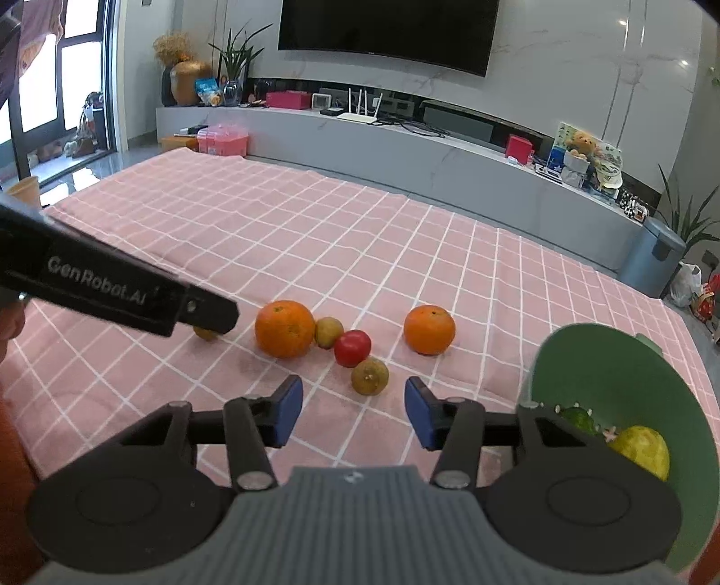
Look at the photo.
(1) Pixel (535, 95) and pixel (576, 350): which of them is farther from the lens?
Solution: pixel (535, 95)
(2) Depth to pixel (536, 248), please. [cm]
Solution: about 47.6 centimetres
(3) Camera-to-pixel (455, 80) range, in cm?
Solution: about 145.0 centimetres
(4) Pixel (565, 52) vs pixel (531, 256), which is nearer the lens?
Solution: pixel (531, 256)
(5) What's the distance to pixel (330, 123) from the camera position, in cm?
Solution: about 162.3 centimetres
